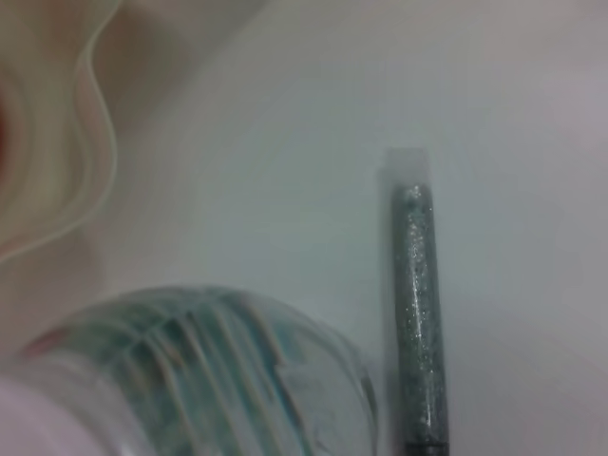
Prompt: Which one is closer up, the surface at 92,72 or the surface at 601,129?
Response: the surface at 601,129

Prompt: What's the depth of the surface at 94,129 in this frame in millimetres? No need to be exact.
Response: 233 millimeters

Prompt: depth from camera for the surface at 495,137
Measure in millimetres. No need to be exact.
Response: 209 millimeters

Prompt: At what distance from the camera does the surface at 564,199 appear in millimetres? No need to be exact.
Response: 201 millimeters

